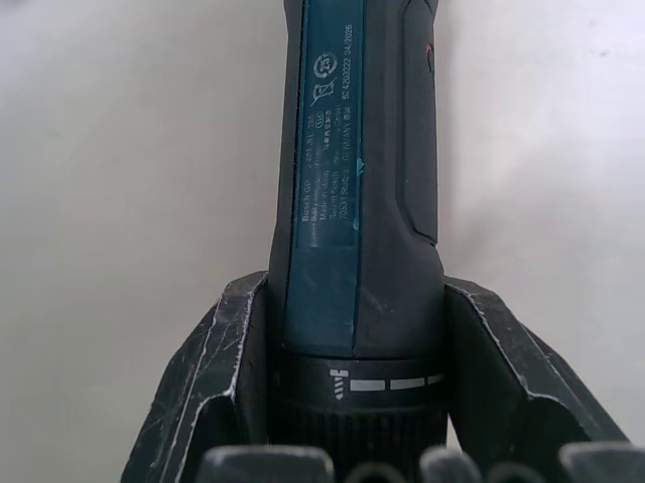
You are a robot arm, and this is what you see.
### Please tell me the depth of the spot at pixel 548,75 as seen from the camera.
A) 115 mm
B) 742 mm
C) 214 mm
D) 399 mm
A

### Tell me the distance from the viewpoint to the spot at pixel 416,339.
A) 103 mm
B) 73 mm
B

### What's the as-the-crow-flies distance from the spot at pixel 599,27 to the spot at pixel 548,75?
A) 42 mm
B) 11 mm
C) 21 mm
C

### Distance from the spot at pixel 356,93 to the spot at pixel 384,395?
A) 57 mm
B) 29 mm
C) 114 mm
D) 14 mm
A

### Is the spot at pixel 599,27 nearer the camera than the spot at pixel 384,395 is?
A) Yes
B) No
B

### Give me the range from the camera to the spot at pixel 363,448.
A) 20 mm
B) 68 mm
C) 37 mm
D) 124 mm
B

